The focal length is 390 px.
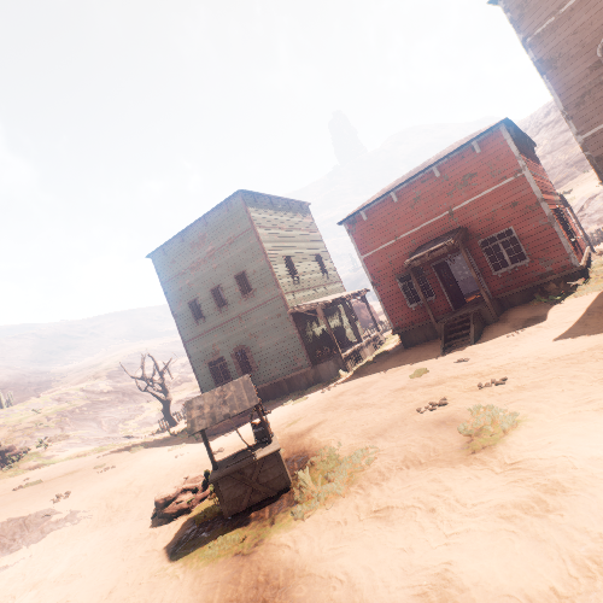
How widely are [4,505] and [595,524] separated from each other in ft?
55.0

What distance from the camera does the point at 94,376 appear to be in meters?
60.1

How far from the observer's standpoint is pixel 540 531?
13.2ft

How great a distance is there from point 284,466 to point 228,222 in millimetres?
15857

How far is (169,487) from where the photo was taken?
974 cm

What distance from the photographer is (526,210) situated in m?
14.7

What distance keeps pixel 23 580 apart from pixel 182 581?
6178 mm

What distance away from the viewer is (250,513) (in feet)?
25.3

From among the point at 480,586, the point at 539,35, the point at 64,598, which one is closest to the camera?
the point at 480,586

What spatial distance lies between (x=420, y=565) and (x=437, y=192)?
15088 millimetres

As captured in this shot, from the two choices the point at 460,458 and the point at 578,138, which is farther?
the point at 578,138

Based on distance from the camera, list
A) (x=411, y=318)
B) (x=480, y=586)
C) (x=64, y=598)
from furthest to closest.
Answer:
(x=411, y=318)
(x=64, y=598)
(x=480, y=586)

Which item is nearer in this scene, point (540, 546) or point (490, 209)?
point (540, 546)

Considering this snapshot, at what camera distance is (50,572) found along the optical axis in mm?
9232

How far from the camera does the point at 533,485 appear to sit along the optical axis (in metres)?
4.73

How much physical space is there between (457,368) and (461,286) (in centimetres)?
1462

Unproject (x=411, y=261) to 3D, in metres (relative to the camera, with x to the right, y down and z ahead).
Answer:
(4.57, -1.74, 15.99)

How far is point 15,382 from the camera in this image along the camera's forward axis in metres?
63.1

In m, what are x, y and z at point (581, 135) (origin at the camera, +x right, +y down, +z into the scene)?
(9.62, -5.74, 13.02)

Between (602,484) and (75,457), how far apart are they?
25.9 m

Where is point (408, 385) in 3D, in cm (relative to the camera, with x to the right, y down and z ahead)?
(318, 245, 1179)

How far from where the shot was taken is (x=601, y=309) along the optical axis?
10705mm

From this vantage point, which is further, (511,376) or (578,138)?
(578,138)
